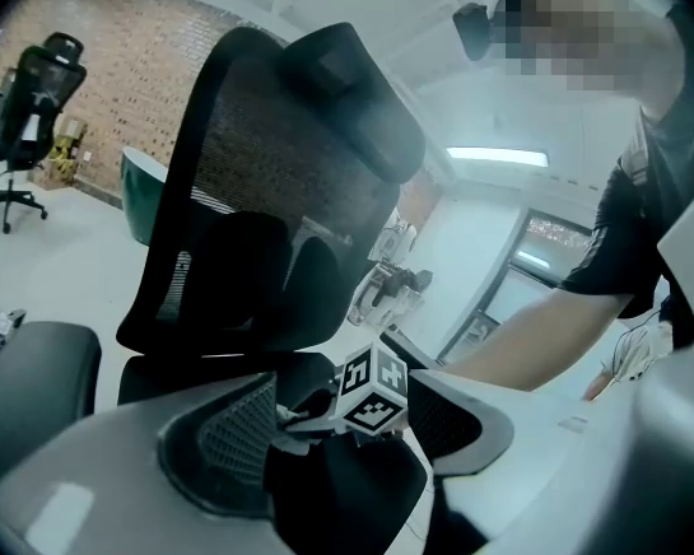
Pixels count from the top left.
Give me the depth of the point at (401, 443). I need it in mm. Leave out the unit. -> 347
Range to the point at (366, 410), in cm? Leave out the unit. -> 19.0
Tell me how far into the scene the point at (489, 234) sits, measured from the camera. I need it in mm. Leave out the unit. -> 2297
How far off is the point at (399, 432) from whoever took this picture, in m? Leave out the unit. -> 0.240
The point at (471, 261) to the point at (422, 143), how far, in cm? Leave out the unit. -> 253.5
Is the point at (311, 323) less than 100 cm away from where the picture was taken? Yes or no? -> Yes.
